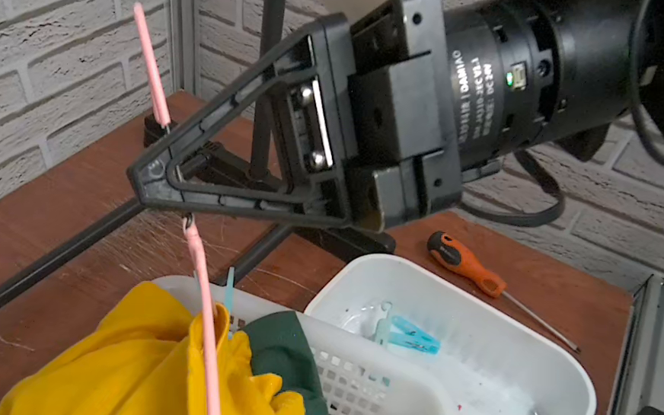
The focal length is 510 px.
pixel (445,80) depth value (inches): 7.8
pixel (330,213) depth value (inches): 8.7
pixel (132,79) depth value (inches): 31.7
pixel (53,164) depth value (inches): 27.8
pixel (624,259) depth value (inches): 28.1
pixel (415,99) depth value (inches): 7.6
